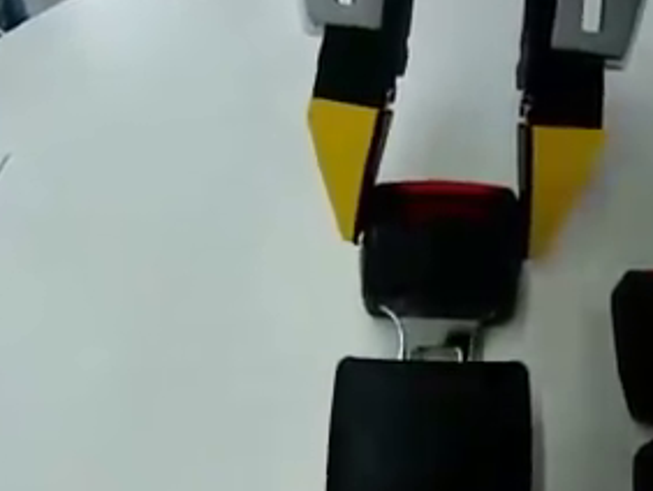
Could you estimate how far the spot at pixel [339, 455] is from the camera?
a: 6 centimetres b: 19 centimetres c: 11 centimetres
c

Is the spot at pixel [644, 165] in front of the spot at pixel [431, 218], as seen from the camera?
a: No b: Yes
a

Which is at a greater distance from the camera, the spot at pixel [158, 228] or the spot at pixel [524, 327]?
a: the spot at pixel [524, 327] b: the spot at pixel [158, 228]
b

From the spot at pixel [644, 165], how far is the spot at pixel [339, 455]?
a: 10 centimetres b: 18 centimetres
b

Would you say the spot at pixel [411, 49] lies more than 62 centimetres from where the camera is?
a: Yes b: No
b

